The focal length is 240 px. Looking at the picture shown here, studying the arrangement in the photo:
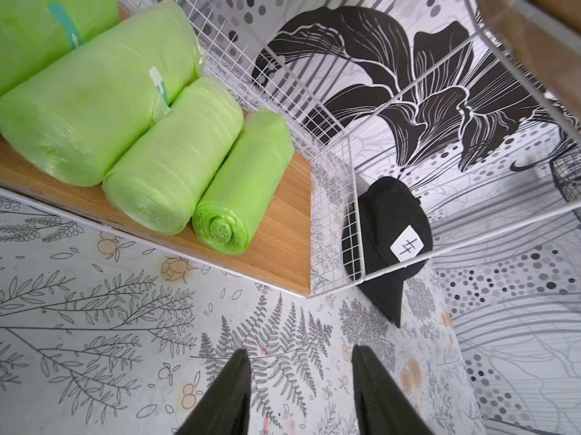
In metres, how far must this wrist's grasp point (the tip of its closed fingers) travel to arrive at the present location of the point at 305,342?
0.17

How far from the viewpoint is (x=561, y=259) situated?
0.54 meters

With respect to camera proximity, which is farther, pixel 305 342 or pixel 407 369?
pixel 407 369

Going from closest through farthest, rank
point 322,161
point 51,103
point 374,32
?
point 51,103
point 374,32
point 322,161

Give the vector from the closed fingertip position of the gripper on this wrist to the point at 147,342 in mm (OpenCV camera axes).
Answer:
(-96, 25, 67)

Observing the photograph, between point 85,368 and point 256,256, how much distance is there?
5.25 inches

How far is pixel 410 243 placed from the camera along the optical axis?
0.39 m

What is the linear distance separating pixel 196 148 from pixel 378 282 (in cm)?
30.5

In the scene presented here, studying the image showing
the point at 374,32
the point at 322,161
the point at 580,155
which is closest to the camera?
the point at 374,32

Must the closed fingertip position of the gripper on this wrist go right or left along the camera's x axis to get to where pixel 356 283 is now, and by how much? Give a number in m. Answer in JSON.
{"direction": "right", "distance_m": 0.058}

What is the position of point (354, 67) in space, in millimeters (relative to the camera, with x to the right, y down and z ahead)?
(99, -218, 377)

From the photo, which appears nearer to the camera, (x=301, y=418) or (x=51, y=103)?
(x=51, y=103)

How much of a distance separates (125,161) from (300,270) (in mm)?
184

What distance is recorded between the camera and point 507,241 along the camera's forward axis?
633 millimetres

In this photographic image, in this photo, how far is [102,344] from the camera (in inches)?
5.78

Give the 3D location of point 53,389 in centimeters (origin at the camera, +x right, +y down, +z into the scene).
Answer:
(-12.0, 8.2, 12.8)

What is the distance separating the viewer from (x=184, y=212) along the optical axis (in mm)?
164

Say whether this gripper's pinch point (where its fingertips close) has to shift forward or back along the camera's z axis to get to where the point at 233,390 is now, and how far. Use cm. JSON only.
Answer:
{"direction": "back", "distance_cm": 2.2}

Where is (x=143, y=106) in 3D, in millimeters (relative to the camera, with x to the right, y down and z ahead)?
(-93, -66, 160)

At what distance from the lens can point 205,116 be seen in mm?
194

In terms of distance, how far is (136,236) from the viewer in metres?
0.18

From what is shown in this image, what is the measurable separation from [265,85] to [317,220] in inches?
8.63

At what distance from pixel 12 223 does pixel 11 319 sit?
0.05m

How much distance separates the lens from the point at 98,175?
0.472 feet

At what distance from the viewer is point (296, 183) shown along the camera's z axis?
32.6 cm

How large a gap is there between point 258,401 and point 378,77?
1.423ft

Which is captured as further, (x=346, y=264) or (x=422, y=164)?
(x=422, y=164)
